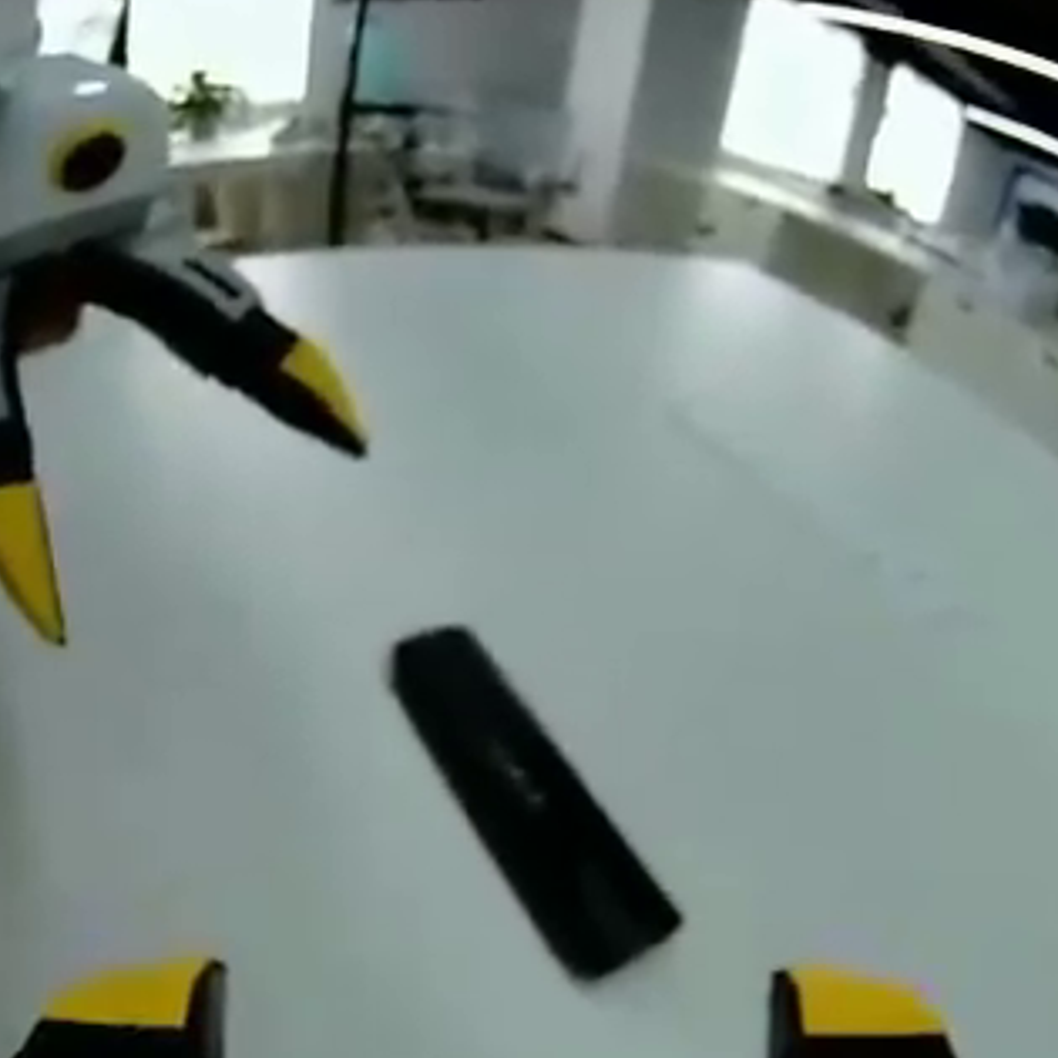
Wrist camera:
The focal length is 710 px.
**Does the remote @ (x=535, y=797) have a width larger than 7 centimeters? Write 1 for yes and 0 for no.**
0

**Say how far the remote @ (x=535, y=797) is from the table @ (x=925, y=602).**
30.0 centimeters

**In this image, which is closer: the table @ (x=925, y=602) or the remote @ (x=535, y=797)?**
the remote

